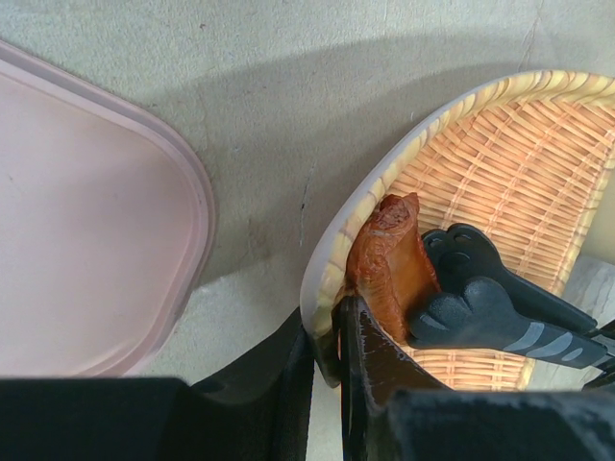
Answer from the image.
nearest to tool tip (the food at (x=391, y=273) vs the pink lid at (x=80, y=208)) ... The food
